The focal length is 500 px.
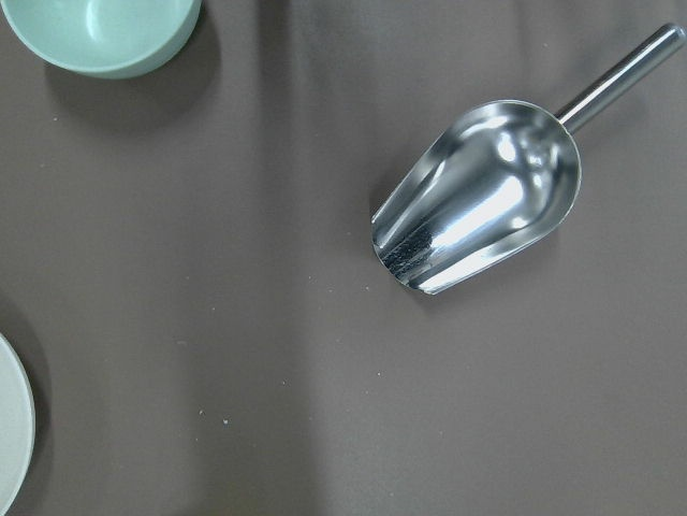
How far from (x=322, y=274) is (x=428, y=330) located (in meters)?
0.088

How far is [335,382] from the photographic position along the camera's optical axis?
36.2 cm

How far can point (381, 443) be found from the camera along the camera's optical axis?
0.359 metres

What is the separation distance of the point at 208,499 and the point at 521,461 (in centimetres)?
22.7

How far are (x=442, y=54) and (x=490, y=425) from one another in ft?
0.898

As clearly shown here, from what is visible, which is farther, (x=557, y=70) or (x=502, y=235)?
(x=557, y=70)

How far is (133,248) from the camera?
37.1 cm

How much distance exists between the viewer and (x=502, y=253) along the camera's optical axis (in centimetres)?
33.6

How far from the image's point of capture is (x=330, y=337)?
36.3cm

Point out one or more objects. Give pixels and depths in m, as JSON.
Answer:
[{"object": "metal scoop", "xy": [483, 199], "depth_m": 0.342}]

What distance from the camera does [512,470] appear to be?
13.98 inches

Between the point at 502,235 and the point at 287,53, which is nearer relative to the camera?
the point at 502,235

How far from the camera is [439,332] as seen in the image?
36.1 centimetres

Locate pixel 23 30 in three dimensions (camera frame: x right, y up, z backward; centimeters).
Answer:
(-21.3, 15.0, -32.7)

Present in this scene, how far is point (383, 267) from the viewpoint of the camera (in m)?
0.364

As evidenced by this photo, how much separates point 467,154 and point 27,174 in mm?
327

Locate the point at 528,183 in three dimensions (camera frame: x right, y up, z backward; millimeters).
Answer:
(126, 50, -341)
